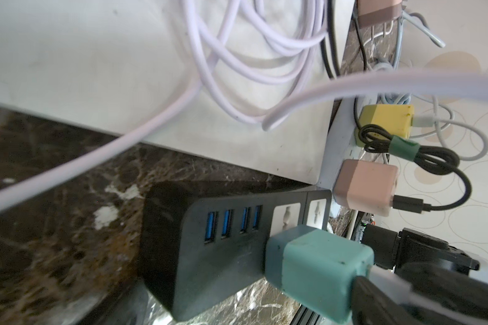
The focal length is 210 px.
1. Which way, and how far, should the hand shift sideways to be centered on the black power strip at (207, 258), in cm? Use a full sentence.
To line the gripper up with the black power strip at (207, 258), it needs to move 1.6 cm left.
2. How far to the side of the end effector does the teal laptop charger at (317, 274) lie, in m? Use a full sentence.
Measured left/right from the fingertips, the teal laptop charger at (317, 274) sits 0.034 m right.
